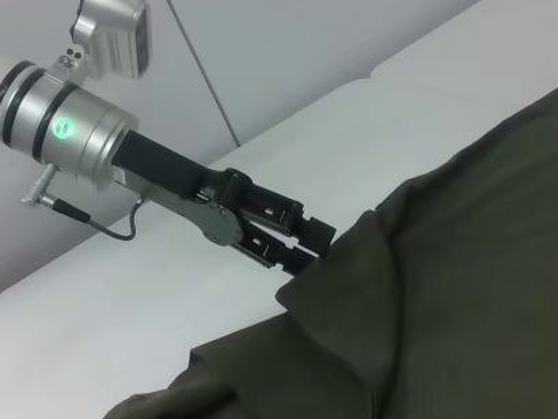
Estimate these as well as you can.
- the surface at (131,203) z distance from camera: 92 centimeters
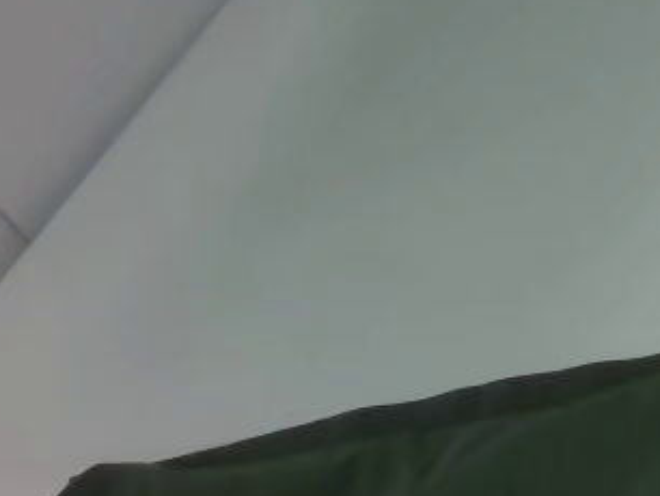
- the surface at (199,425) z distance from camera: 65 centimeters
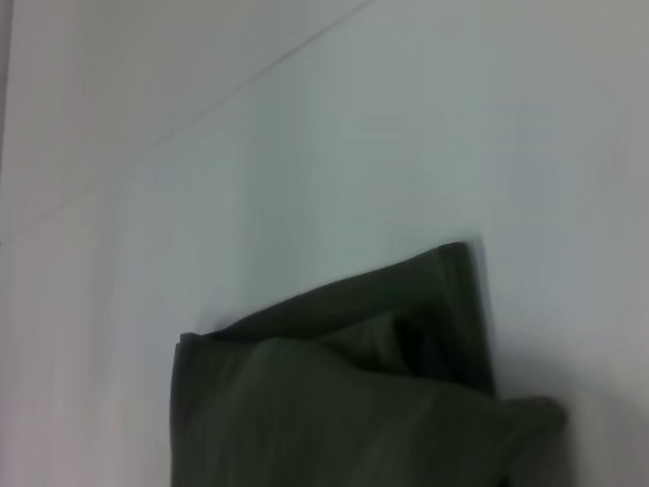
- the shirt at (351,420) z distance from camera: 31 centimeters
